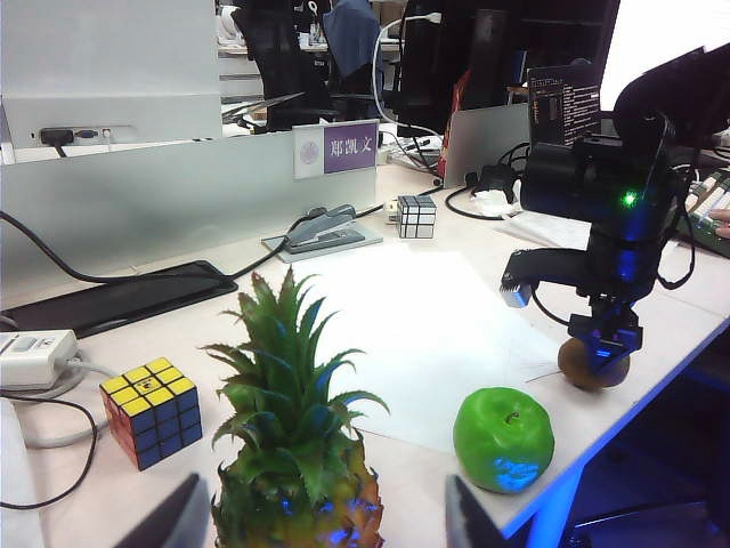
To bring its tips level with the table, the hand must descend 27 cm.
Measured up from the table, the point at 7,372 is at 3 cm.
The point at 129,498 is 0 cm above the table.
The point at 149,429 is 4 cm above the table.
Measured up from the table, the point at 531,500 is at 0 cm.
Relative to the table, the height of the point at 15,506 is 2 cm.
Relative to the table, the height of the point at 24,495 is 2 cm.
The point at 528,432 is 6 cm above the table.
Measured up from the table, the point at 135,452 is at 2 cm.
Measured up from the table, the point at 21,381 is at 2 cm.
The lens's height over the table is 35 cm.
